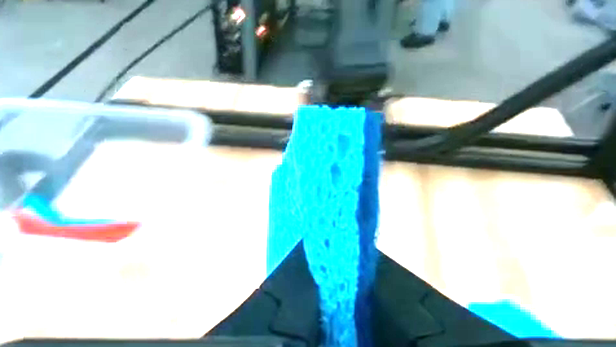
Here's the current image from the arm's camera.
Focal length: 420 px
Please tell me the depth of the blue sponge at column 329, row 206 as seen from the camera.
Approx. 3.1 inches
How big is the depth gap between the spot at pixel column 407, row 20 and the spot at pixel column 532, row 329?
Approx. 112.5 inches
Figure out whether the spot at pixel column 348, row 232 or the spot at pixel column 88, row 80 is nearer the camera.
The spot at pixel column 348, row 232
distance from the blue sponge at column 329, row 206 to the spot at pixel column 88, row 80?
Approx. 112.8 inches
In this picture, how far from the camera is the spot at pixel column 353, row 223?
Approx. 3.1 inches
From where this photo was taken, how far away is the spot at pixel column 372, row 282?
Approx. 3.1 inches
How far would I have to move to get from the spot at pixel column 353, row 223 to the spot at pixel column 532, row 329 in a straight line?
Approx. 13.6 inches
